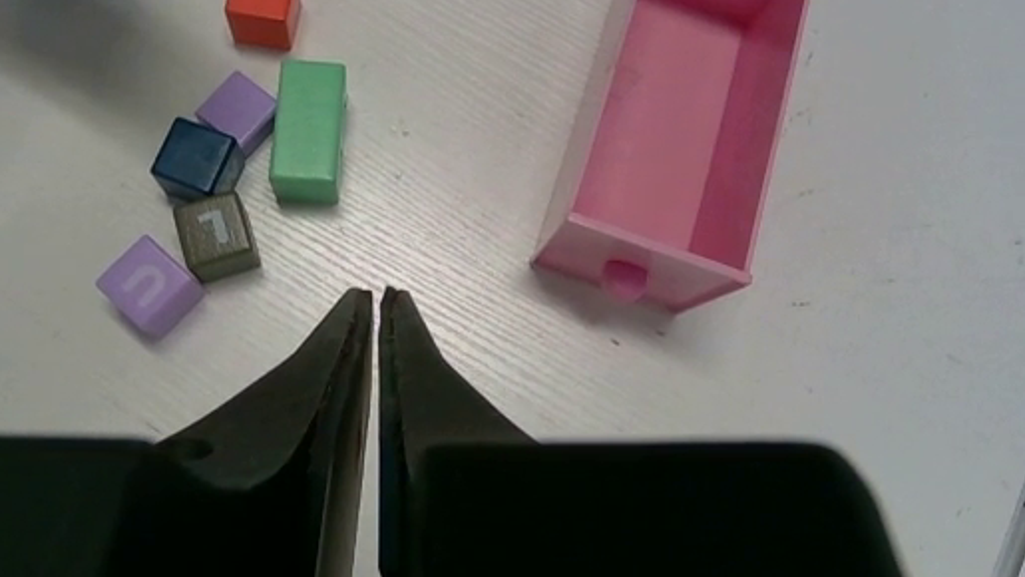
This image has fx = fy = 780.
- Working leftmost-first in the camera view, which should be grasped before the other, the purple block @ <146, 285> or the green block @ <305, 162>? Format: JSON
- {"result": "the purple block"}
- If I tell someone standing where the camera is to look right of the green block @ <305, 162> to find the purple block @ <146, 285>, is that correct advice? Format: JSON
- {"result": "no"}
